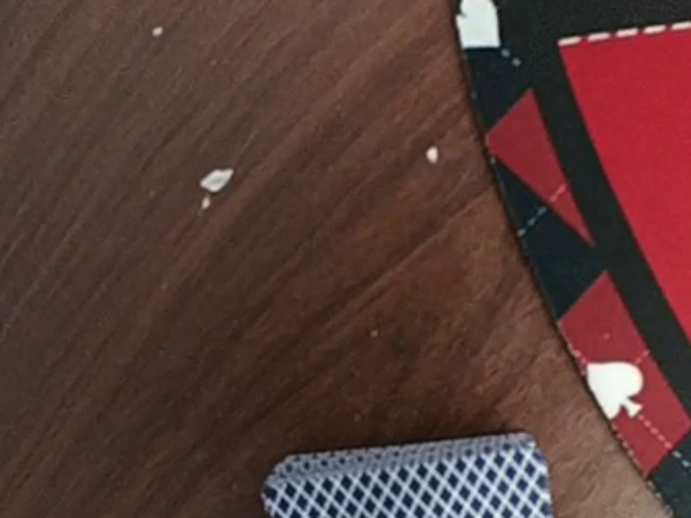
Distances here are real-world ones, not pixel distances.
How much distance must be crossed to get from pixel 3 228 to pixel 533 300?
0.489ft

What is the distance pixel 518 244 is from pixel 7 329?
0.471ft

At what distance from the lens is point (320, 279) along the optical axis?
0.170 metres

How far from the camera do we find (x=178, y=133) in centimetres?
18.0

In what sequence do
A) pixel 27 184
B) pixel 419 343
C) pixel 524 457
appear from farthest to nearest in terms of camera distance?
pixel 27 184
pixel 419 343
pixel 524 457

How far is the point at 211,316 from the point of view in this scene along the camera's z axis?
17.4 cm

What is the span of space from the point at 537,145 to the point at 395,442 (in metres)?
0.080

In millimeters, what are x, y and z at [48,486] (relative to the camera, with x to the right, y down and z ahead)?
(-86, 64, 180)

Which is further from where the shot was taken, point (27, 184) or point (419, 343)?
point (27, 184)

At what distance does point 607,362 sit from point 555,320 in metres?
0.016

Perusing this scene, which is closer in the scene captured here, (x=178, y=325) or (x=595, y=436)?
(x=595, y=436)

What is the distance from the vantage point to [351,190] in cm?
17.0

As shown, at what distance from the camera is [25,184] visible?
0.188 m

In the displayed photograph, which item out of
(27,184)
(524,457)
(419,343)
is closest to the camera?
(524,457)

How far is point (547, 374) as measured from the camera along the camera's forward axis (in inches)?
6.25

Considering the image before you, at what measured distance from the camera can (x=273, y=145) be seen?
17.5cm

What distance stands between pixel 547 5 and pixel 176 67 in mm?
99

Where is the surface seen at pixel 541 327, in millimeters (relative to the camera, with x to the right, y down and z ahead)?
(47, 16, 160)

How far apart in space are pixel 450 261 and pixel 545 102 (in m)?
0.045

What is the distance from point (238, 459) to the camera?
17.1 centimetres

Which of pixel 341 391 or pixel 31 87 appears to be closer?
pixel 341 391

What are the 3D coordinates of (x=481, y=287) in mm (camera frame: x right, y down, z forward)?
(32, 7, 163)

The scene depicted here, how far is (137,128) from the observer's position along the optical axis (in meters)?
0.182
